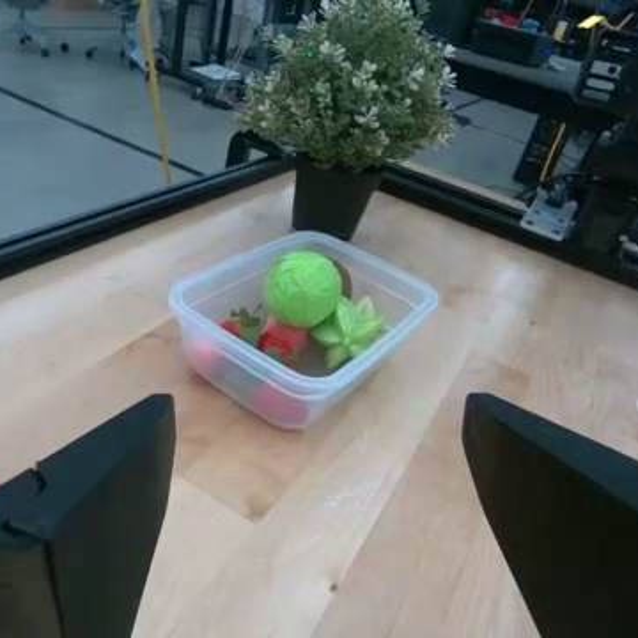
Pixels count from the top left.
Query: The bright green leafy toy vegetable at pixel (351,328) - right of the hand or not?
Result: Yes
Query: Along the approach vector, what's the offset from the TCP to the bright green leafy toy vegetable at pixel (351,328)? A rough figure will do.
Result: Approx. 24 centimeters
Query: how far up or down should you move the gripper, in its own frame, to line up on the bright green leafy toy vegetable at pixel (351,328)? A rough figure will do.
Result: Down by 7 centimeters
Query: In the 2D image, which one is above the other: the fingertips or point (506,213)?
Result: Point (506,213)
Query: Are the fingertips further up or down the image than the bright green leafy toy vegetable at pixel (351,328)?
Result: Down
